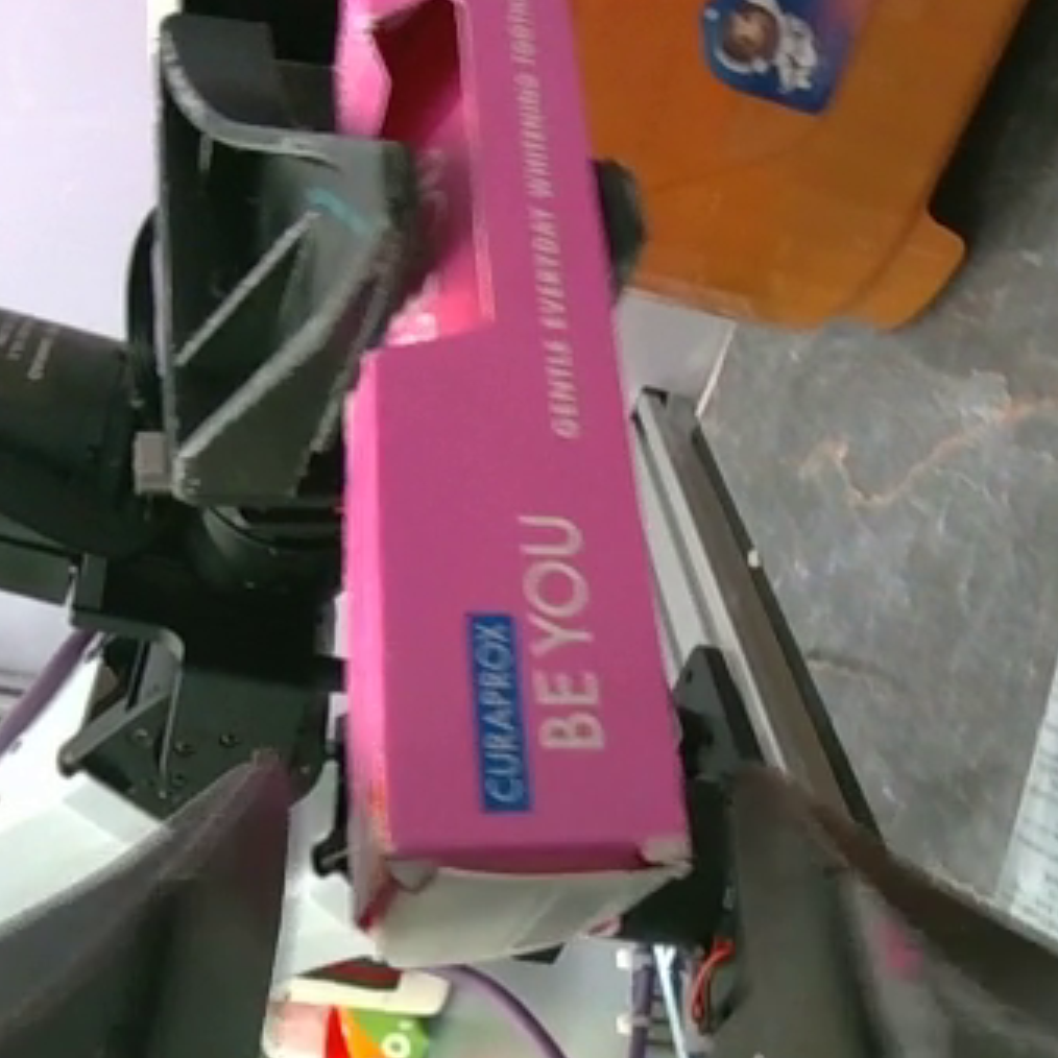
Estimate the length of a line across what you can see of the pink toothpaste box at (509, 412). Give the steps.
Real size ≈ 3.3 cm
Edge pixels: (349, 419), (625, 407)
Size in pixels = √((625 - 349)² + (419 - 407)²) = 276 px
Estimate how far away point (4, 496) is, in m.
0.30
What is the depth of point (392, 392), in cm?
14.1
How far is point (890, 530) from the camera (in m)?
0.41
